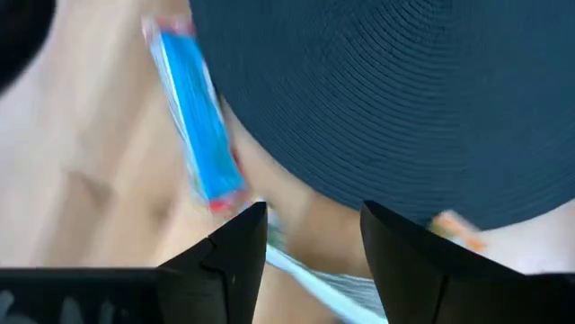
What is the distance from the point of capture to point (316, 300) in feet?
0.700

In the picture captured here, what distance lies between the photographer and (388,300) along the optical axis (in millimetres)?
84

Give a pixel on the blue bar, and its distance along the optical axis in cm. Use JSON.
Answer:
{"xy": [194, 126], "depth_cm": 19.4}

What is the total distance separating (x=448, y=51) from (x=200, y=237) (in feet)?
0.750

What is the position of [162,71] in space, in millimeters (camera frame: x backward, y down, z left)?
(-198, -64, 87)

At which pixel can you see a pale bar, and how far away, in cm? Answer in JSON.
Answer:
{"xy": [309, 281], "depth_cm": 20.5}

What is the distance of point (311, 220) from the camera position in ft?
0.701

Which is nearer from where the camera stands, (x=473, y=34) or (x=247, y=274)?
(x=247, y=274)

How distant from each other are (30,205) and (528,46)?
385 mm

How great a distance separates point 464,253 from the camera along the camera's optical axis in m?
0.066

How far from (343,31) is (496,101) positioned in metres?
0.126

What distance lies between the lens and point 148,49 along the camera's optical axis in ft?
0.690

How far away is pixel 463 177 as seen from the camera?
216mm

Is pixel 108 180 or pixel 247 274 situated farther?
pixel 108 180

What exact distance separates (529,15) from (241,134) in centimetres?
23.4

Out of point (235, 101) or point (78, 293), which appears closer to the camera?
point (78, 293)

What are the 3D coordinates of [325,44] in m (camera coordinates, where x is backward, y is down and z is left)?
(-0.212, -0.088, -0.026)

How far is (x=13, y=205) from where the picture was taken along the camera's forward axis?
0.205 m

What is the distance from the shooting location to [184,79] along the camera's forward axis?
19.7 centimetres
